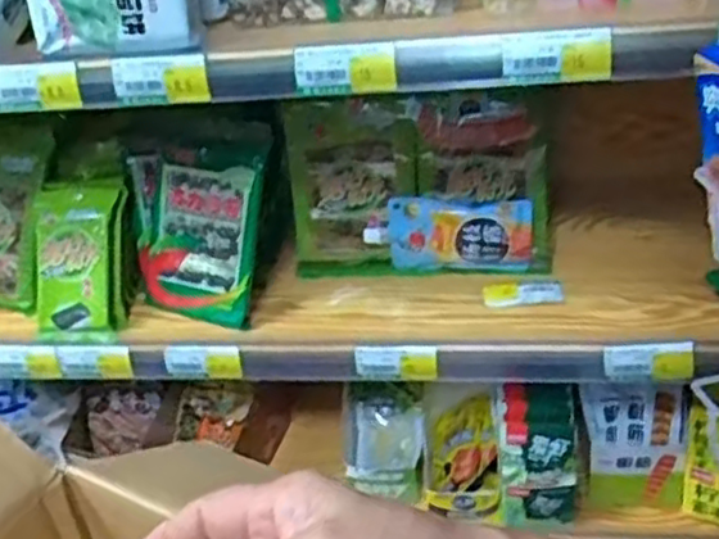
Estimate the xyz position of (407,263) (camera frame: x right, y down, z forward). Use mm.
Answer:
(51, -6, 903)

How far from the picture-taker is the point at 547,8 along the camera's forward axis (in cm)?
64.6

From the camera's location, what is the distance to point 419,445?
1.01 metres

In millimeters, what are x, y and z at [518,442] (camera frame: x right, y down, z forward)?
(168, 183, 897)

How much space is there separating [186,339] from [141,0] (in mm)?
348

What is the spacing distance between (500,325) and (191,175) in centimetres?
34.6

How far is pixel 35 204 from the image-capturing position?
35.98 inches

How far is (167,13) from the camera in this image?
2.188 ft

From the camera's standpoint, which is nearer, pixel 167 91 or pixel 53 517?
pixel 53 517

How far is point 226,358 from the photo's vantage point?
0.85m

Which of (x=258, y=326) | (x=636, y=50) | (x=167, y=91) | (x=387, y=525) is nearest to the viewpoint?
(x=387, y=525)

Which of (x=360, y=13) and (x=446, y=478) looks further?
(x=446, y=478)

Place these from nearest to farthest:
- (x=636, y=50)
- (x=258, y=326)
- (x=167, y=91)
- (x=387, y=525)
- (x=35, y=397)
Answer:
(x=387, y=525) < (x=636, y=50) < (x=167, y=91) < (x=258, y=326) < (x=35, y=397)

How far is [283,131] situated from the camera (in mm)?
861

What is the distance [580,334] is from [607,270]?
10.1cm

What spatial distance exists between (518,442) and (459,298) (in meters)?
0.17

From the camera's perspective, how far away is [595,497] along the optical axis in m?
0.97

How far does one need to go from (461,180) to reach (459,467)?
356 mm

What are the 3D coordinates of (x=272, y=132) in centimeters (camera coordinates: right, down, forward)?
(-8.6, -13.6, 85.3)

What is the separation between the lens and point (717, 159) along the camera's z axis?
45.5cm

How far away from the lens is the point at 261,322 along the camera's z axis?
2.913ft

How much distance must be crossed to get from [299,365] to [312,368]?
0.044 feet

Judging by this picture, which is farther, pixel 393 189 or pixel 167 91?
pixel 393 189
